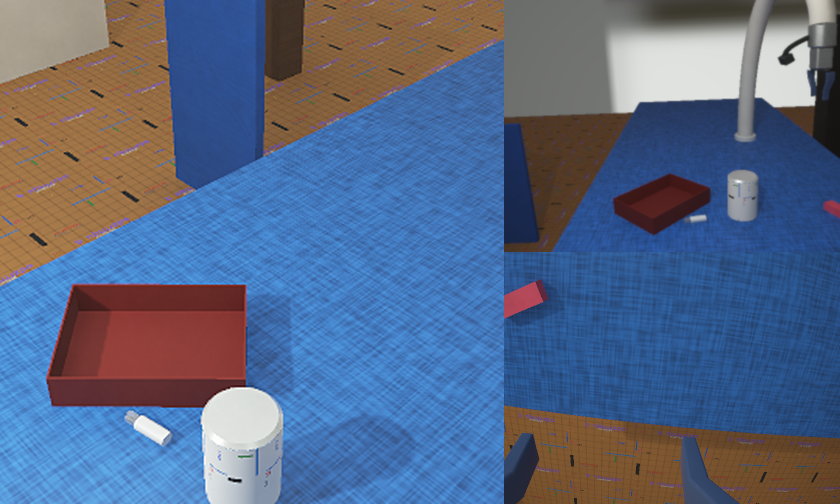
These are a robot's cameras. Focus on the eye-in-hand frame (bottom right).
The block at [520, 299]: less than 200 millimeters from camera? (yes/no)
No
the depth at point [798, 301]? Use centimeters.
36.2 centimeters
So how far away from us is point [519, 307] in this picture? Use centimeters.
33.4 centimeters
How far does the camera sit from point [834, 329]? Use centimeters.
37.9 centimeters
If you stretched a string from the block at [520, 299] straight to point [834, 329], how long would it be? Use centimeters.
41.3 centimeters
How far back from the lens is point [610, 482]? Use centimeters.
151.8 centimeters
